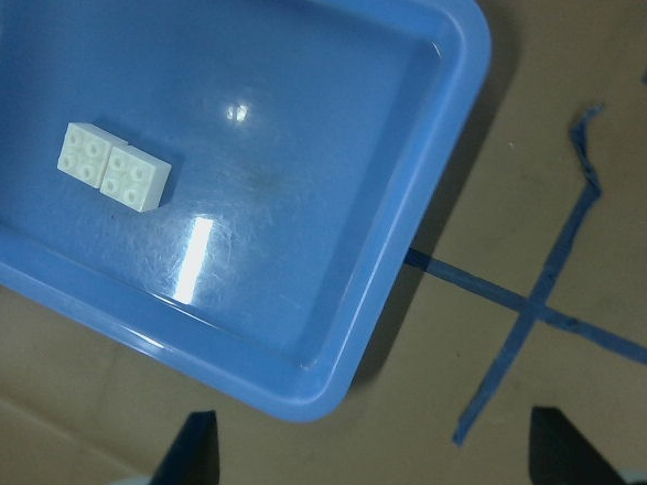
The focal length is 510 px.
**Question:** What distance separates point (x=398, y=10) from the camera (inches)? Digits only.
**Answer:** 10.6

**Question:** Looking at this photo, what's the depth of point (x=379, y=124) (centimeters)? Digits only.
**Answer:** 29.9

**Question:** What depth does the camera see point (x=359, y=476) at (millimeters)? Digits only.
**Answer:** 350

